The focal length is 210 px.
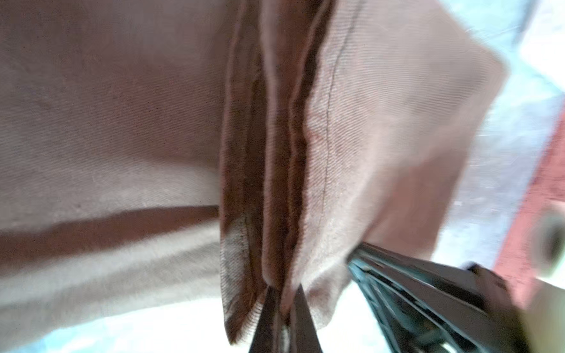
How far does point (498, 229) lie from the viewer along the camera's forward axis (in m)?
0.44

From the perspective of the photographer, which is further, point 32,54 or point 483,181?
point 483,181

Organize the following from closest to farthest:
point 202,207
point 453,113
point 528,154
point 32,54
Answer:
1. point 32,54
2. point 202,207
3. point 453,113
4. point 528,154

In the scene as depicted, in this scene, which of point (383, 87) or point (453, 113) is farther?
point (453, 113)

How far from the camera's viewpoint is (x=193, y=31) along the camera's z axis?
0.365 ft

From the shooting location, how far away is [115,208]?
115 millimetres

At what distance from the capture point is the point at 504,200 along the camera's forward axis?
41.2 centimetres

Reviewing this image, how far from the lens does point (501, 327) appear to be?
0.397 feet

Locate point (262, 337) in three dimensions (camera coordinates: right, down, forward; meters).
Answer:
(-0.006, 0.046, 0.066)

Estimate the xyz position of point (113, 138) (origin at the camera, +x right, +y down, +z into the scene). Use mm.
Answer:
(-84, -18, 107)

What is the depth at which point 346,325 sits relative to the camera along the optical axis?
27.5 cm

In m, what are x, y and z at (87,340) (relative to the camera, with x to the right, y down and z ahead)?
(-0.123, 0.097, 0.139)

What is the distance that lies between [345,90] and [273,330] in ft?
0.30

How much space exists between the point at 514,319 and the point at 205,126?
215mm

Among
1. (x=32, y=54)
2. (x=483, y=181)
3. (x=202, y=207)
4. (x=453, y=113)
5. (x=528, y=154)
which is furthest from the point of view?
(x=528, y=154)

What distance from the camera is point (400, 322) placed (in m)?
0.16

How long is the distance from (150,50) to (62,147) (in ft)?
0.19

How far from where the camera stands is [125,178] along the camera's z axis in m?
0.11

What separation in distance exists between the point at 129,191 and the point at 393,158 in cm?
17.1

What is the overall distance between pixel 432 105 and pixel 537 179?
22.72 inches

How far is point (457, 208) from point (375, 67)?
1.079 ft

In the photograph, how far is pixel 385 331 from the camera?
0.17 m
